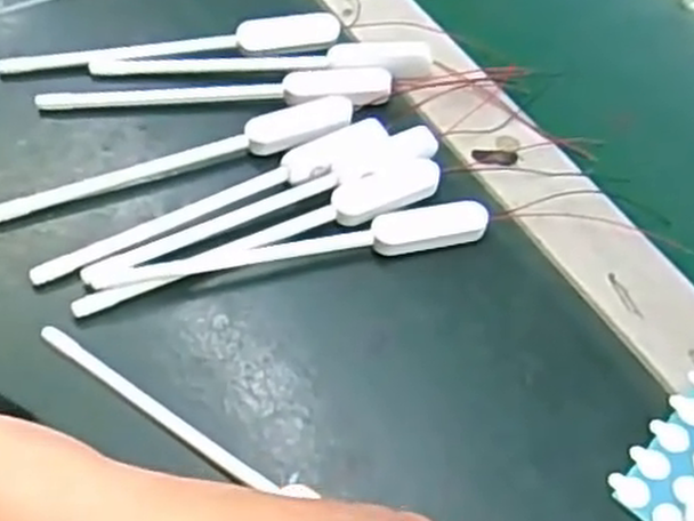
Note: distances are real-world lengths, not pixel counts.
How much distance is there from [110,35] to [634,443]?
0.272 m

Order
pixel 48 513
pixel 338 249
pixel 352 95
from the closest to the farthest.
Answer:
1. pixel 48 513
2. pixel 338 249
3. pixel 352 95

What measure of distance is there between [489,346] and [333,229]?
7.3cm

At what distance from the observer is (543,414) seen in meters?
0.305

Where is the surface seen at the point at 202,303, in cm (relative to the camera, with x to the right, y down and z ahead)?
(-5.2, 1.6, 33.0)

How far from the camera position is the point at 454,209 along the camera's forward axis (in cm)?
34.6

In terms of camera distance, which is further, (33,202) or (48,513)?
(33,202)

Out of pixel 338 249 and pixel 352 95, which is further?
pixel 352 95

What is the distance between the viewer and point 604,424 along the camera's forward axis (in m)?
0.304

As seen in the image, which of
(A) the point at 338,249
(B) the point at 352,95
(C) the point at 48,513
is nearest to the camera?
(C) the point at 48,513

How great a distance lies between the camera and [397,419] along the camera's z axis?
303 millimetres

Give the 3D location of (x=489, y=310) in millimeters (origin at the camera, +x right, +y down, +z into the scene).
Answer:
(51, 18, 328)

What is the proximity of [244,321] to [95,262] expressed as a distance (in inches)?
2.28

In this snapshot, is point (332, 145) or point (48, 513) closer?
point (48, 513)

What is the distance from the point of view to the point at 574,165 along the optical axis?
0.377 meters

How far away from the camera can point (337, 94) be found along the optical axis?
0.378 meters

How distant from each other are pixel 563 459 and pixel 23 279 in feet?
0.641

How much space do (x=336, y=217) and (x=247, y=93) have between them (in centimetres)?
7.7

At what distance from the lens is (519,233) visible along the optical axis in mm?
352

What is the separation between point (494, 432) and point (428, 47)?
17.9 cm

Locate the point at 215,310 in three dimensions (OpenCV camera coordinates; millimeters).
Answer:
(-47, 18, 327)

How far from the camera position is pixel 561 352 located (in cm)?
32.0

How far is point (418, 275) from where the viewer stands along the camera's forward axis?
1.112 ft
